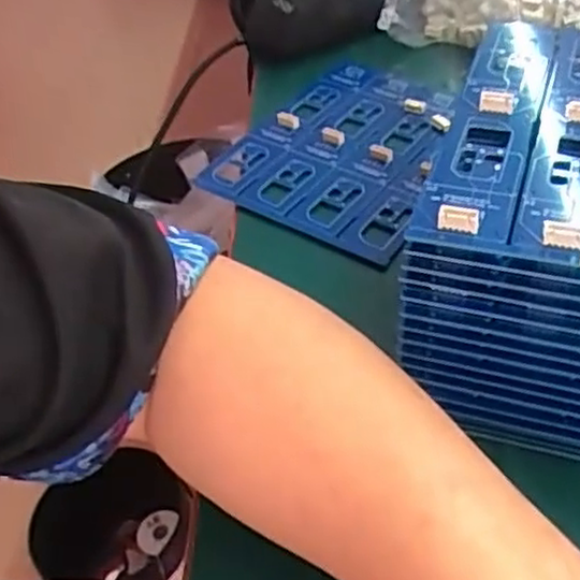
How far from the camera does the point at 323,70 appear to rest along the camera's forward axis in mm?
642

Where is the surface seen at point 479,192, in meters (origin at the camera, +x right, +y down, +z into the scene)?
(0.080, -0.041, 0.319)

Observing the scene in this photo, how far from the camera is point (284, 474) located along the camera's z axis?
28.9cm

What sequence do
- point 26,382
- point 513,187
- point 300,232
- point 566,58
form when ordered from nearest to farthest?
point 26,382 → point 513,187 → point 566,58 → point 300,232

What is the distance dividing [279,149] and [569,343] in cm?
31.1

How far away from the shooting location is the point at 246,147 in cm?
57.4

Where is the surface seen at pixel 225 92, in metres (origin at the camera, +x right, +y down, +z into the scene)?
(-0.102, -0.314, 1.235)

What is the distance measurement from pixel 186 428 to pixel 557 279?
0.161 metres

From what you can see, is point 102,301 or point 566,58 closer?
point 102,301

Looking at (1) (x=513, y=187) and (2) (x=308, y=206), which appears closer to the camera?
(1) (x=513, y=187)

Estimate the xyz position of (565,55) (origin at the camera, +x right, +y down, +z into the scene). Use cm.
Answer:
(14.2, -12.2, 38.6)

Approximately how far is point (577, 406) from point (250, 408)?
14.7 cm

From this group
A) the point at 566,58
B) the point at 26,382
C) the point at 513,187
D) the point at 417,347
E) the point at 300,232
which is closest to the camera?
the point at 26,382

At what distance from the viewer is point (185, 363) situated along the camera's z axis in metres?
0.312

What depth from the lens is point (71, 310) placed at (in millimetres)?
291

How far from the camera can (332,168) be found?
0.549 m

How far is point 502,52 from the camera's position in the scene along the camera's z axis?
0.398 m

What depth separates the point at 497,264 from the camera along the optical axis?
0.981 feet

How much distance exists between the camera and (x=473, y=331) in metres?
0.329

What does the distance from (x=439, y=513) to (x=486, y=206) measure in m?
0.131

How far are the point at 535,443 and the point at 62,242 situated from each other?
0.231 m

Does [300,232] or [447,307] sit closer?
[447,307]

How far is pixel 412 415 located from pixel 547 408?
0.101m
